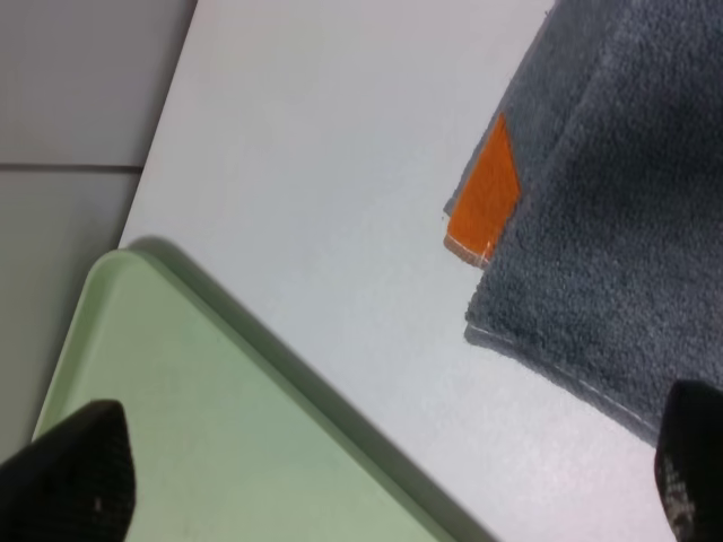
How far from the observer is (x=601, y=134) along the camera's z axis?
211 millimetres

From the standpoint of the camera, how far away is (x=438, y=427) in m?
0.272

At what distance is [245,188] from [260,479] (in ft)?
0.448

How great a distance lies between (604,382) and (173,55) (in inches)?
9.44

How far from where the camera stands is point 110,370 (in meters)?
0.374

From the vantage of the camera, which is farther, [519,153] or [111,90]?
[111,90]

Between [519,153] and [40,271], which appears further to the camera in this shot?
[40,271]

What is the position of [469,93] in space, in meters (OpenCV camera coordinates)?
(0.038, -0.063, 0.249)

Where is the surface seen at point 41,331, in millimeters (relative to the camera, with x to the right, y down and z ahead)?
(-172, 34, 370)

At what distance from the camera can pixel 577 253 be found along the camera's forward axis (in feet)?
0.715

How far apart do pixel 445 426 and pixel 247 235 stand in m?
0.124

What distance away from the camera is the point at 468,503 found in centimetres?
26.8

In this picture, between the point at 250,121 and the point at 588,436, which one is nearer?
the point at 588,436

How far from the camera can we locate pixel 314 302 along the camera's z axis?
0.299m

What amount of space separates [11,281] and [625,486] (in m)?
0.285

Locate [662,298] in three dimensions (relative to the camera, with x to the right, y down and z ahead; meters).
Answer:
(0.091, 0.010, 0.211)

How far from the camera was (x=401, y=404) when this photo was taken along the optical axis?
0.921ft

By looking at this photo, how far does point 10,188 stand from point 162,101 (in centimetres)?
8.0

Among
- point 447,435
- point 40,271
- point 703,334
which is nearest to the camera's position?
point 703,334

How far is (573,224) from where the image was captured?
217mm

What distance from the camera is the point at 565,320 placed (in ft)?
0.726

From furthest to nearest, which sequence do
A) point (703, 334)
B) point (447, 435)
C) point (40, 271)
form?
point (40, 271) → point (447, 435) → point (703, 334)

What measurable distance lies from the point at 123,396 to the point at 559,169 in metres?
0.264
